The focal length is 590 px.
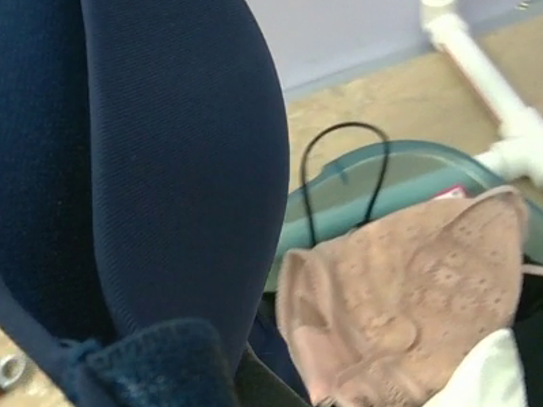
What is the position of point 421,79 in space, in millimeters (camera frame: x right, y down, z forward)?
(144, -120, 613)

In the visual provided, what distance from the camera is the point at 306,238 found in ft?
1.531

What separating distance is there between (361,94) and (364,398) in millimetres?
347

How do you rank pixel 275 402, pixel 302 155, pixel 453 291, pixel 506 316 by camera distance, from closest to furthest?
pixel 275 402, pixel 506 316, pixel 453 291, pixel 302 155

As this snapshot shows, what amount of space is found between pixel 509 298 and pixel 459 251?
4.6 cm

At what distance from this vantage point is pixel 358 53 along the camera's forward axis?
0.645 metres

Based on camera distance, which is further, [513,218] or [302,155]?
[302,155]

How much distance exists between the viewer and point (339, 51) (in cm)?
64.1

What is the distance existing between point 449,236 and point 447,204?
0.93 inches

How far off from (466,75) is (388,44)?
0.317ft

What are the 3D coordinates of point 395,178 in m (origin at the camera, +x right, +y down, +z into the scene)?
(0.091, -0.017, 0.460)

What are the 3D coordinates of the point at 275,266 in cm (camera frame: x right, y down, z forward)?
(0.2, 5.0, 46.8)

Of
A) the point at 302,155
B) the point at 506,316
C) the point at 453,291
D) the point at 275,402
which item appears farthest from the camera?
the point at 302,155

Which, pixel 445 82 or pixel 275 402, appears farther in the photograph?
pixel 445 82

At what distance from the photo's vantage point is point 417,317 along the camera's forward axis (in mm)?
394

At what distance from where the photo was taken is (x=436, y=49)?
0.633m

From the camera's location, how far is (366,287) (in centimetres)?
42.4

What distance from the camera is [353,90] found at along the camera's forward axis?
0.626m

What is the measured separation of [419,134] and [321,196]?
156 mm

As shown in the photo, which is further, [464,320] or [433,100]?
[433,100]

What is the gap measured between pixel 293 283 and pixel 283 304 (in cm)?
1.8

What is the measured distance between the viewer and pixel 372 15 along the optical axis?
24.26 inches

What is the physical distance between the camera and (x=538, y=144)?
500mm
